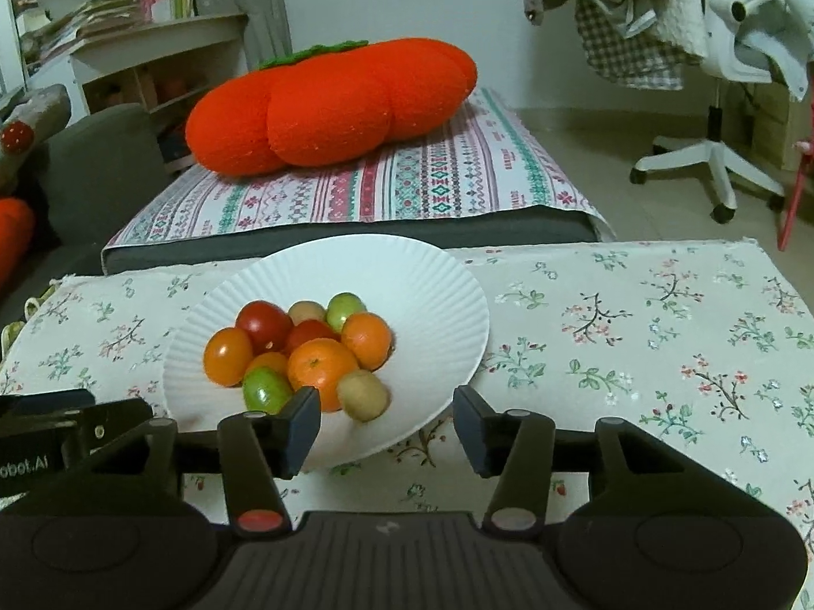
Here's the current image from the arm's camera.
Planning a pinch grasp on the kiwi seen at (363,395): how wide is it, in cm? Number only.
2.8
